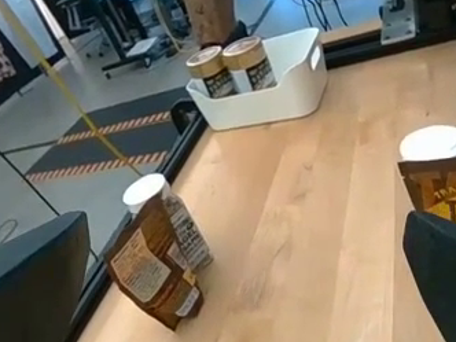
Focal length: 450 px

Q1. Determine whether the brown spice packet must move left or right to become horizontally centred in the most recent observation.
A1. Right

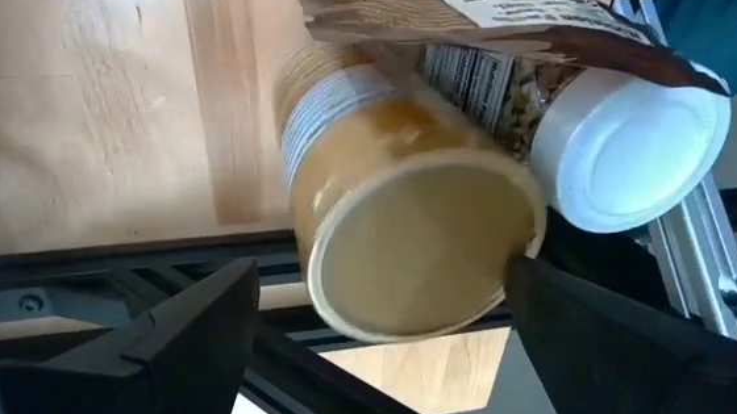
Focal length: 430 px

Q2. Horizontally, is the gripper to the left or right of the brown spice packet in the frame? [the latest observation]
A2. Left

